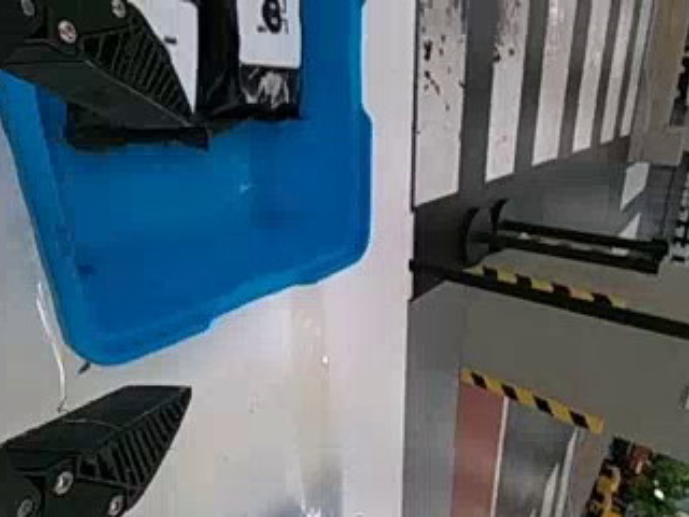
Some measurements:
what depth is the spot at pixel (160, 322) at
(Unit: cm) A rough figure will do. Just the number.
27
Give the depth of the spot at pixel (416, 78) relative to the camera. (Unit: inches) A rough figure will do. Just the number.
72
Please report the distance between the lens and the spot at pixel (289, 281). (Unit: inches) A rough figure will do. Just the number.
13
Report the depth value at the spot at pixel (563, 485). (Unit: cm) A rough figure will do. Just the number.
601
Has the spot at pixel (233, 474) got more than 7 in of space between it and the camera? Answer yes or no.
Yes
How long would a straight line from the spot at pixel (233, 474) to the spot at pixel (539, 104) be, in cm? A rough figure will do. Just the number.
306
